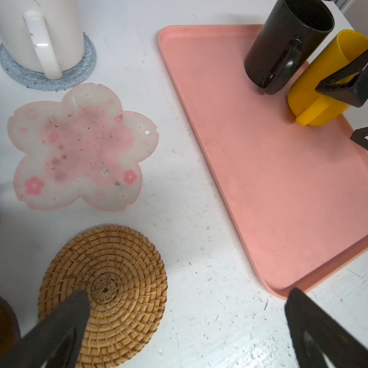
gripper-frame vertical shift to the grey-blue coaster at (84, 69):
Up 86mm.
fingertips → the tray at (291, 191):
235mm.
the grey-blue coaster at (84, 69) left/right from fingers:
Left 125mm.
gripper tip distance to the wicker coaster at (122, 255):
120mm.
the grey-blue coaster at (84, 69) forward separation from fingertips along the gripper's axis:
232mm.
